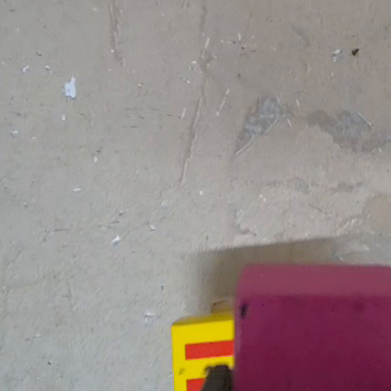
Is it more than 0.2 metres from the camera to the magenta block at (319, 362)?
no
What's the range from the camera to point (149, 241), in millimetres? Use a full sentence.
Point (149, 241) lies at roughly 231 millimetres from the camera.
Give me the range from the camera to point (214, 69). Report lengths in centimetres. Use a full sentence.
From the viewpoint of this photo, point (214, 69) is 22.7 centimetres away.
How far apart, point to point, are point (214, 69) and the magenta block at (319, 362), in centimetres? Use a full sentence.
Taking depth into account, point (214, 69) and the magenta block at (319, 362) are 16.2 centimetres apart.
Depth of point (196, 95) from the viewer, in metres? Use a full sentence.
The range from the camera to point (196, 95) is 0.229 metres.
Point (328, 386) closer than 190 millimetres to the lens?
yes
